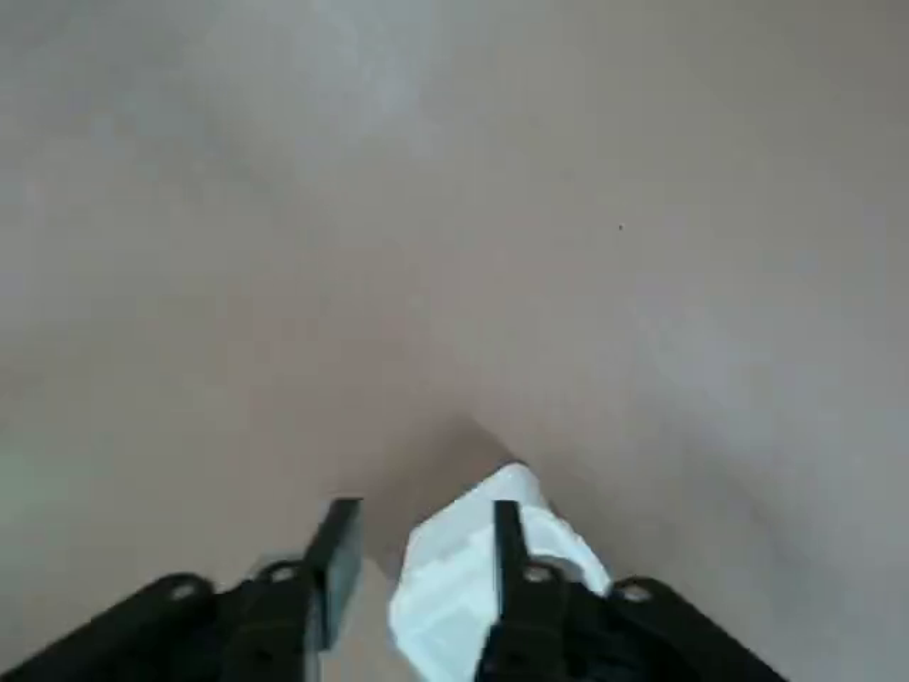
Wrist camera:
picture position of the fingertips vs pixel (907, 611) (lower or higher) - Higher.
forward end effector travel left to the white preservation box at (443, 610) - 0.22 m.
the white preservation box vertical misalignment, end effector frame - Down: 0.16 m.
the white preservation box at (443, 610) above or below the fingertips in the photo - Below.
